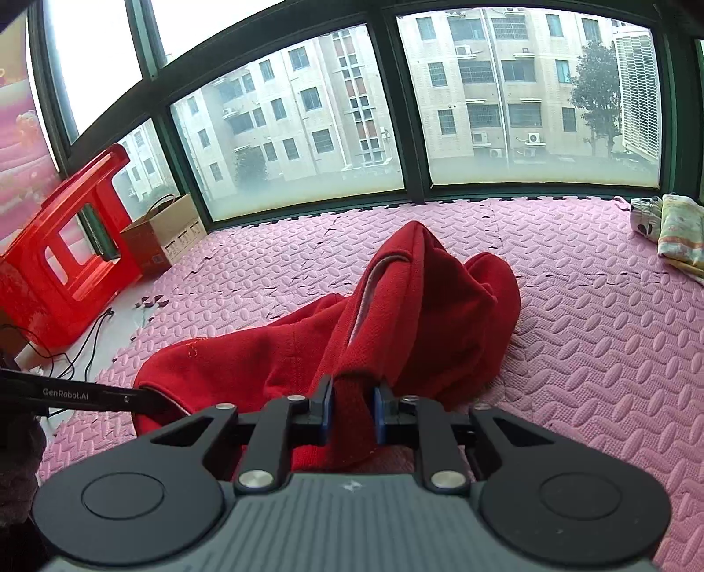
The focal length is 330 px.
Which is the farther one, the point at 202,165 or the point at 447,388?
the point at 202,165

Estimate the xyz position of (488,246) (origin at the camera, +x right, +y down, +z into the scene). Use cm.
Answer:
(19.8, -8.4, 43.8)

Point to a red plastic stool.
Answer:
(66,264)

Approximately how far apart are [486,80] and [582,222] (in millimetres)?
324

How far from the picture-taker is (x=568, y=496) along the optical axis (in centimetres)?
4.3

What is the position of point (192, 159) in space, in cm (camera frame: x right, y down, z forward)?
(-43.8, -40.1, 76.4)

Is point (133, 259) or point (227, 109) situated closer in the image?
point (227, 109)

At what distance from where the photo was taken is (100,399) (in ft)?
0.53

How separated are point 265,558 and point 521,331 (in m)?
0.32

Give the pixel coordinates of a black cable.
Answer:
(94, 344)

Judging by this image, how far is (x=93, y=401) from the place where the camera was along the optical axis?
15.5 cm

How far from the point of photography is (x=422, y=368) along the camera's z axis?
0.664ft

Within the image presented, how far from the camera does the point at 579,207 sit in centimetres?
47.5

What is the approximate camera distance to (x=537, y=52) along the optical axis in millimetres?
406

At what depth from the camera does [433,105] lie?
54.8 centimetres

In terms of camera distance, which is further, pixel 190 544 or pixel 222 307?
pixel 222 307

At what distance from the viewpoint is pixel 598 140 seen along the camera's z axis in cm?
46.7

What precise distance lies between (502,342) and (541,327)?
0.08 m

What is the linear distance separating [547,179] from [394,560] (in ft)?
2.40
